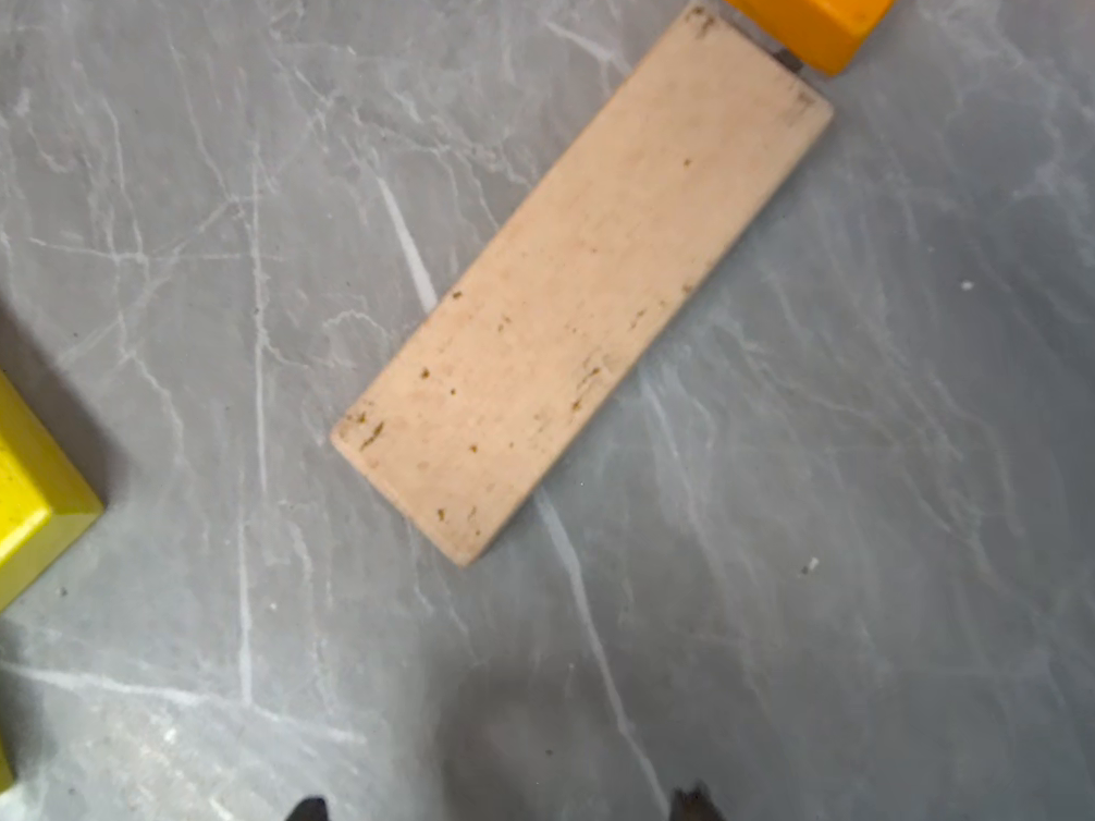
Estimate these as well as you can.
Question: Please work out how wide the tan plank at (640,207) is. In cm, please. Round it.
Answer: I'd put it at 3 cm.

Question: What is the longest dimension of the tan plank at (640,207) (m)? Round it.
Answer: About 0.09 m, I think.

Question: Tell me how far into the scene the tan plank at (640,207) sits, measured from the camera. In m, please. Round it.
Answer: The camera is 0.12 m from the tan plank at (640,207).

